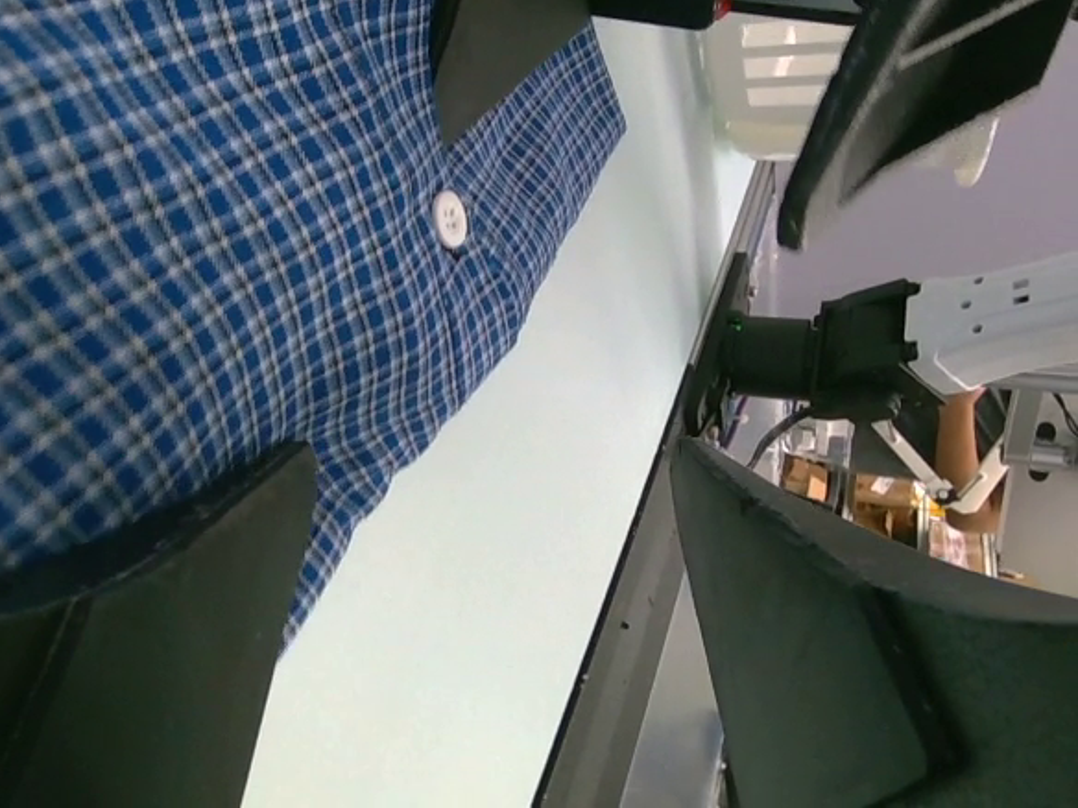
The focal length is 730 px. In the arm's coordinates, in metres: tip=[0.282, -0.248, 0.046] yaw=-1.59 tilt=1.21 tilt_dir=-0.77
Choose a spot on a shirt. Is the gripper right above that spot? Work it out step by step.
Shirt: at (174, 166)
Spot straight below the gripper: (395, 433)
Offset right in the picture: about -0.053 m
Offset up in the picture: about 0.051 m
Picture right, in the arm's axes = (cos(yaw), sin(yaw)) = (cos(-1.59), sin(-1.59)) = (-0.019, -1.000)
Picture up, in the arm's axes = (-sin(yaw), cos(yaw)) = (1.000, -0.019)
Move = offset right * picture right + offset up * picture up = -0.053 * (-0.019, -1.000) + 0.051 * (1.000, -0.019) = (0.052, 0.052) m
Target = tip + move = (0.282, -0.248) + (0.052, 0.052) = (0.334, -0.196) m
Distance to move = sqrt(0.052^2 + 0.052^2) = 0.074 m
Lined up (within 0.02 m)? 0.074 >= 0.02, so no
